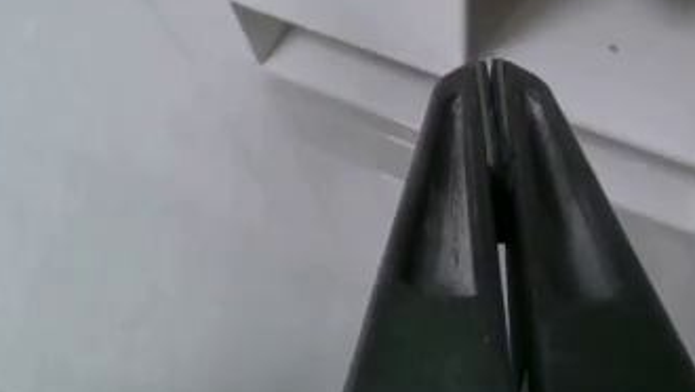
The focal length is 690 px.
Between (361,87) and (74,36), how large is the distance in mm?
406

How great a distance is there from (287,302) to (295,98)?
0.237m

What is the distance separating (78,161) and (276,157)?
0.245 meters

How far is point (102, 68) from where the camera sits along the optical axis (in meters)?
0.913

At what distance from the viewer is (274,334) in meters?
0.757

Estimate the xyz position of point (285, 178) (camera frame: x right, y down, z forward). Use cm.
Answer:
(-7.0, -2.3, 80.5)

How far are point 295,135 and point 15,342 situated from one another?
0.378 m

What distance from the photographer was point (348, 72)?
32.35 inches

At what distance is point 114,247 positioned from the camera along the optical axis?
82.8cm

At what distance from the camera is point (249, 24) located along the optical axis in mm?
802

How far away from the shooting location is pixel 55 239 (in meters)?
0.848

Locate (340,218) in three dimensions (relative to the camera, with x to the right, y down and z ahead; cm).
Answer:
(-0.7, 2.2, 77.4)

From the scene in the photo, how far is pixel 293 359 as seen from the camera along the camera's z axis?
74.7cm

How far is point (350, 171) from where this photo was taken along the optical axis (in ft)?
2.581

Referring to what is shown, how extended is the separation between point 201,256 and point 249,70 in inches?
9.14

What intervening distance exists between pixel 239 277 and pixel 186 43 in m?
0.320

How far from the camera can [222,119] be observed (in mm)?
844

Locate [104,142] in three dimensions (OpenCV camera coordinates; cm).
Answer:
(-29.2, -6.9, 87.1)
